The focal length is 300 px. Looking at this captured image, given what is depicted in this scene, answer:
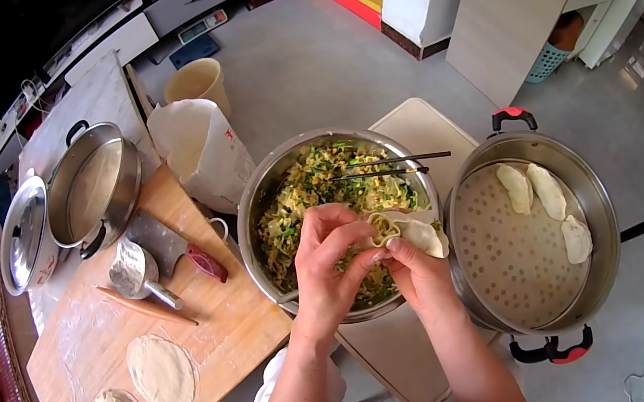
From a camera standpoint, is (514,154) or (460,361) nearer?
(460,361)

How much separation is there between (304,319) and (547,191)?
1.552 ft

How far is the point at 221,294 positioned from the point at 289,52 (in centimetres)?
132.3

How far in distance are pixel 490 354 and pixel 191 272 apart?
53.1cm

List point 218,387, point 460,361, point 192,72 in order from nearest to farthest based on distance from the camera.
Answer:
point 460,361 → point 218,387 → point 192,72

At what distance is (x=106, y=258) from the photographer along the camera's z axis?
573 millimetres

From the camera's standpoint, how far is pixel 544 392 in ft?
2.345

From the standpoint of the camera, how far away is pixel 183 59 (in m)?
1.452

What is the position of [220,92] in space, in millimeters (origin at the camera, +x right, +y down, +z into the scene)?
(-412, -431, 1080)

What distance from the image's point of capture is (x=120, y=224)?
58.2cm

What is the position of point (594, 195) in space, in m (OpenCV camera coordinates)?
(0.491, -0.013, 0.367)

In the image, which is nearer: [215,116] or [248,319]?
[248,319]

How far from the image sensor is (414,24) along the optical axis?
44.58 inches

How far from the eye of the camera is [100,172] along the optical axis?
2.196ft

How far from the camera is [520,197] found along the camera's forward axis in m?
0.430

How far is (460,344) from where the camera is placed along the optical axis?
29.2cm

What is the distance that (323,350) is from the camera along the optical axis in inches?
11.88

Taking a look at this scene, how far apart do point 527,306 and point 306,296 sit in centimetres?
38.2

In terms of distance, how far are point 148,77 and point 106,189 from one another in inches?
49.54

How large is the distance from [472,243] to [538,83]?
4.299 feet

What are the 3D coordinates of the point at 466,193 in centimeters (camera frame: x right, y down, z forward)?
(25.8, -1.4, 48.4)

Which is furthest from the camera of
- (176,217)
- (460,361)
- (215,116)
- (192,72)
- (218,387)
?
(192,72)

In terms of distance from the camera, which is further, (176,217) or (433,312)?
(176,217)
